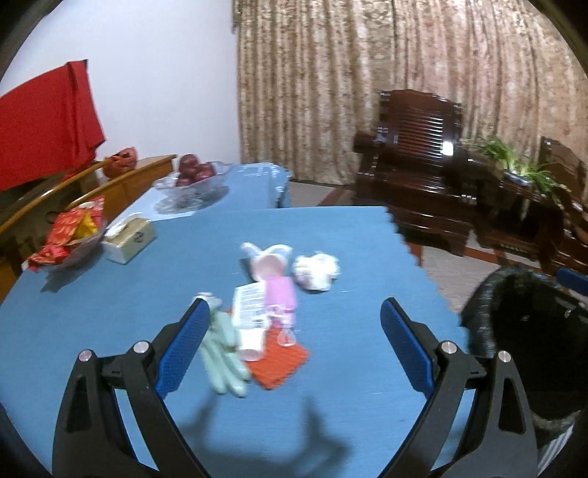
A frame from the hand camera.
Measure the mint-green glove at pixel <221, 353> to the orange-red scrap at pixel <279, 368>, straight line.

6.6 centimetres

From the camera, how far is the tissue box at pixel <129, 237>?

39.9 centimetres

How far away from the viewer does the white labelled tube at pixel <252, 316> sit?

27.0 centimetres

